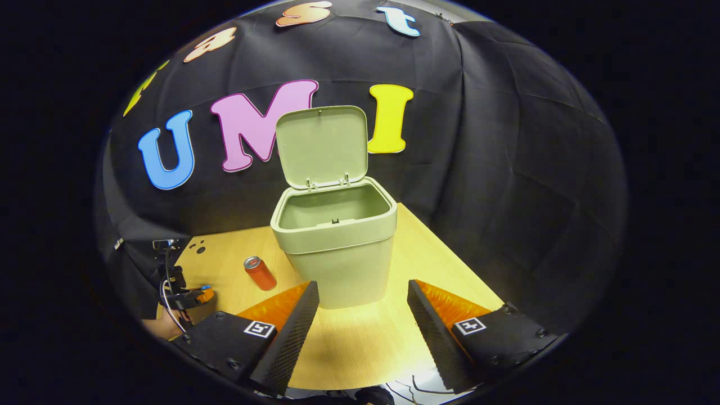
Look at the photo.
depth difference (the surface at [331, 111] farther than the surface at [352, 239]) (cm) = 5.8
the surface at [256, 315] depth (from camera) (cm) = 7.7
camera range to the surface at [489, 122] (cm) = 48.3
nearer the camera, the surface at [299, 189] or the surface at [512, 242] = surface at [299, 189]
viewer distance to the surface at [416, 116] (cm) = 56.8
